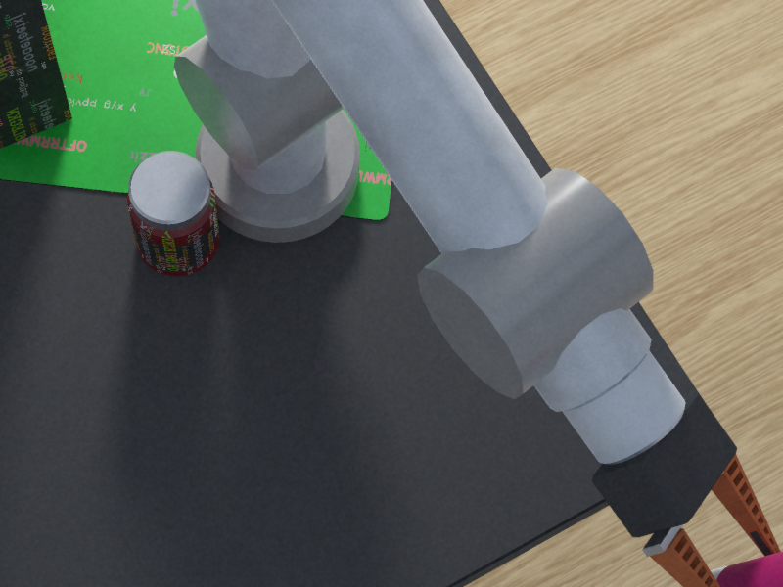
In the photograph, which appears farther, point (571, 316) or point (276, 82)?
point (276, 82)

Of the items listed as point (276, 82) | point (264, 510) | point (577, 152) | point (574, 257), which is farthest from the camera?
point (577, 152)

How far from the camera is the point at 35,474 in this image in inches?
52.29

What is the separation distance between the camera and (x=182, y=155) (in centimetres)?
132.1

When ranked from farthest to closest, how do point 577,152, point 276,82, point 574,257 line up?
point 577,152
point 276,82
point 574,257

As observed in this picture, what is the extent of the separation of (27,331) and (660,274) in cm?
108.7

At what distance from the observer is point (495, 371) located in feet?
3.55

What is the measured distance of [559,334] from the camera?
41.42 inches

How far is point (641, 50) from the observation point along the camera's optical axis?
7.829ft

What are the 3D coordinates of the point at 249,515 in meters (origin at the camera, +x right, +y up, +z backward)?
(-0.105, -0.163, -1.323)

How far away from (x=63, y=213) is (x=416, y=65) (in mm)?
461

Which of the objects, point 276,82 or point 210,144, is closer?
point 276,82

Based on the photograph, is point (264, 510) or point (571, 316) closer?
point (571, 316)

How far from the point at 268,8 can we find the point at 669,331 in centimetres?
116.4

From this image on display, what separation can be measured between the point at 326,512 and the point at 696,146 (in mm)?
1157

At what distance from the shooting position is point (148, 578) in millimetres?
1302

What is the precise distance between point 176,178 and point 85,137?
5.97 inches

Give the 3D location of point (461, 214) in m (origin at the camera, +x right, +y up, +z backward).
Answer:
(0.041, 0.046, -1.053)

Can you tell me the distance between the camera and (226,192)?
4.528ft

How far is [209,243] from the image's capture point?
136.3cm

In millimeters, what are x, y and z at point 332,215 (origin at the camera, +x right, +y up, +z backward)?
(-46, 60, -1394)

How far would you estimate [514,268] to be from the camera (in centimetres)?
104.4

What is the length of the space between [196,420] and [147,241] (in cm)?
13.9
